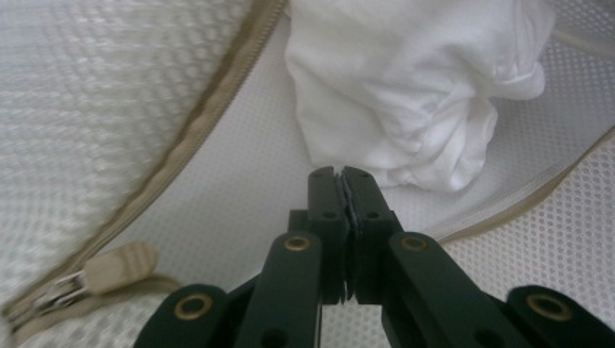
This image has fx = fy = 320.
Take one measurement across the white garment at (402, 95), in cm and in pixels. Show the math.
True size ~ 11.8 cm
Opposite edges: (296, 95), (537, 95)
Size in the image = 537 - 296 = 241 px
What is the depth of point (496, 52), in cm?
12.5
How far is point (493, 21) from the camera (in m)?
0.120
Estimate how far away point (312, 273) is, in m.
0.063
